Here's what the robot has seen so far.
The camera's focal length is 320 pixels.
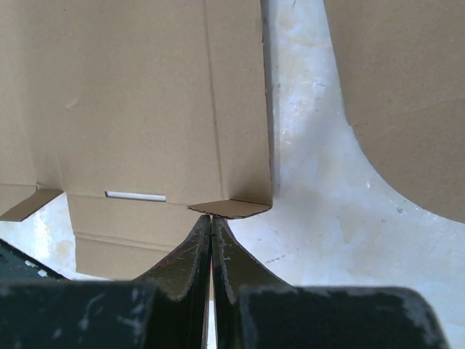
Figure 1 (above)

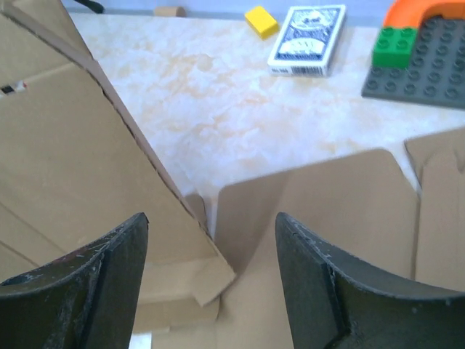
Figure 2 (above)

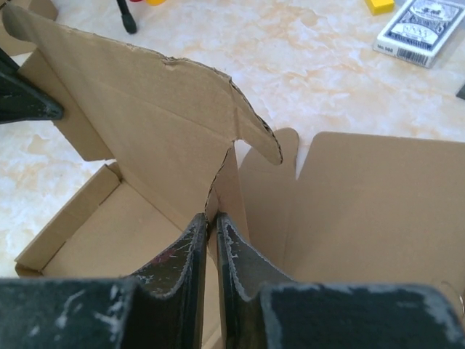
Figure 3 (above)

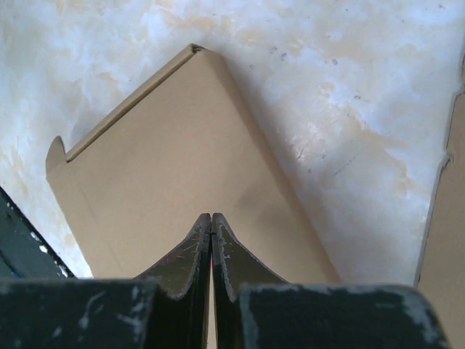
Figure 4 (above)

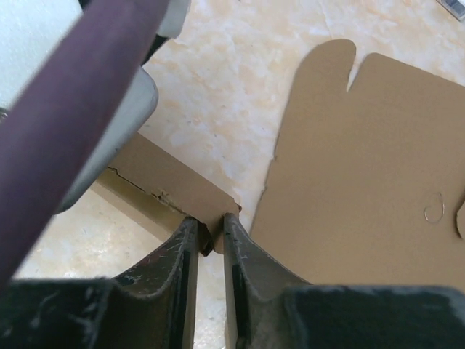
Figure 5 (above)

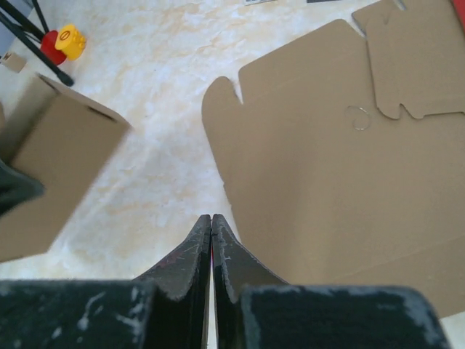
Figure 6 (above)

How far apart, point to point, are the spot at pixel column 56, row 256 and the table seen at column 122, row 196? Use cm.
12.7
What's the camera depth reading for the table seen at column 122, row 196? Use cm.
43.7
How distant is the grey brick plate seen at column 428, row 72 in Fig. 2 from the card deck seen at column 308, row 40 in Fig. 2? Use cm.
12.3
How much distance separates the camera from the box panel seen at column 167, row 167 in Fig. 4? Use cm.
18.7
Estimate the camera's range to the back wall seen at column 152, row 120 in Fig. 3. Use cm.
17.8
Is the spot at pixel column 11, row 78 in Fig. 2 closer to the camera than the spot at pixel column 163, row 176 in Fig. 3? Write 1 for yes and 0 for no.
1
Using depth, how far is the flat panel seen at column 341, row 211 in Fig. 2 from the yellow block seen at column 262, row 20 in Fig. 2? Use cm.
26.3
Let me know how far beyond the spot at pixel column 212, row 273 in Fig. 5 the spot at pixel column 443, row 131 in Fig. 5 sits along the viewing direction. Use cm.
8.0
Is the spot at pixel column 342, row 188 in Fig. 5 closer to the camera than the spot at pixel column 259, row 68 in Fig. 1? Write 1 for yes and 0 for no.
0
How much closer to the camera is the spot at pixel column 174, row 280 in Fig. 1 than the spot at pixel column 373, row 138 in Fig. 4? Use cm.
9.3
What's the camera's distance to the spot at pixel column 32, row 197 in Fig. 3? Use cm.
36.5
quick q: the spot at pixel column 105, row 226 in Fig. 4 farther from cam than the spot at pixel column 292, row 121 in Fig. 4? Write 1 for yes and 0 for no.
1
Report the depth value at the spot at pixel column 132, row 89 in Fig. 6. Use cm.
51.8
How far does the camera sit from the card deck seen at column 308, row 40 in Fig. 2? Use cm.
34.7
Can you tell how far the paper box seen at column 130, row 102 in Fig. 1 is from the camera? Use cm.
18.8
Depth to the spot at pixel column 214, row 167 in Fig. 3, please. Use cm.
16.5
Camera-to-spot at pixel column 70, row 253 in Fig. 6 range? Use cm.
42.5
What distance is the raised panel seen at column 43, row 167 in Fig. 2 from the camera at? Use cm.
19.7
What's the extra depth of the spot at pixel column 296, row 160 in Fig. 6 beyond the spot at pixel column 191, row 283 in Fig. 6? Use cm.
30.8
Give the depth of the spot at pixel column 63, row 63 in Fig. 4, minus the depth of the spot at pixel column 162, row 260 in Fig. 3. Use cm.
16.0
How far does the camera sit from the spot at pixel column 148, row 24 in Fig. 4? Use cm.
21.1
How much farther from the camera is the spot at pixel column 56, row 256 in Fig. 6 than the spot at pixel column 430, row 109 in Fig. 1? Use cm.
29.8
